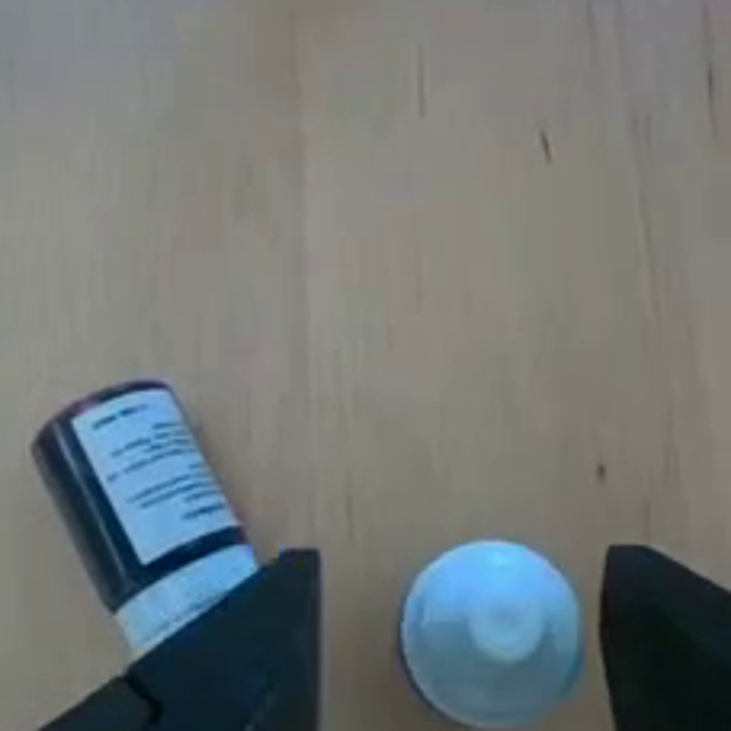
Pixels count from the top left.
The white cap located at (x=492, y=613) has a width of 16 mm.
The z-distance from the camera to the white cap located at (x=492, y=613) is 90 mm.
